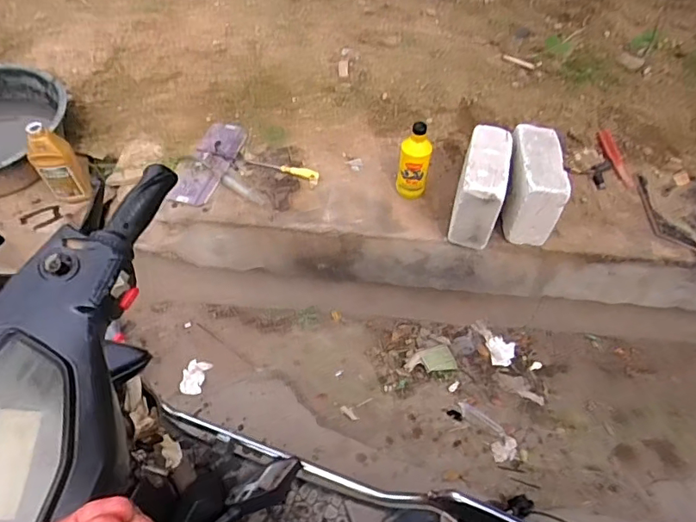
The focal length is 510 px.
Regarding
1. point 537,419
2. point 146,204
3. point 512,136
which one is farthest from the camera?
point 537,419

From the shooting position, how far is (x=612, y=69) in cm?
145.6

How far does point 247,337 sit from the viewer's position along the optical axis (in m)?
1.622

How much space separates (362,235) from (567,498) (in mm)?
904

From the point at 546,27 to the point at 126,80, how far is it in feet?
4.275

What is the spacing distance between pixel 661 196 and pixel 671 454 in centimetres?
72.3

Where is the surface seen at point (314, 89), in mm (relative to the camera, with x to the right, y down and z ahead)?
(-98, -507, 1503)

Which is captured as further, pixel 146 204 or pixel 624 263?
pixel 624 263

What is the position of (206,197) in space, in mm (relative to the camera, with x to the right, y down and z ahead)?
(-372, -166, 1336)

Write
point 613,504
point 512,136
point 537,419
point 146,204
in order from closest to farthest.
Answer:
point 146,204
point 512,136
point 613,504
point 537,419

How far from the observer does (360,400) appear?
1530mm

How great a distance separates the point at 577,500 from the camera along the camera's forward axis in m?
1.373

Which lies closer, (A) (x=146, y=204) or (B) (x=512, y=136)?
(A) (x=146, y=204)

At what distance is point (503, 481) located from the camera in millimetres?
1383

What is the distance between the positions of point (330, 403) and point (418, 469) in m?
0.310

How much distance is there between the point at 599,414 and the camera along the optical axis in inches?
59.03

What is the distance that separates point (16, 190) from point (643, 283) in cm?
161.8

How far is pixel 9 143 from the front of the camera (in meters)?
1.497

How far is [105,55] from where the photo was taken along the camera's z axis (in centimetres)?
152.3

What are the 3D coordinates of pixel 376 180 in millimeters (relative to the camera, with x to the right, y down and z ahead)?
(79, -220, 1389)

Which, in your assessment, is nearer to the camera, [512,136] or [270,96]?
[512,136]

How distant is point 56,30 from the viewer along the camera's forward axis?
1554 millimetres

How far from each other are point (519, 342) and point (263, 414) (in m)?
0.827
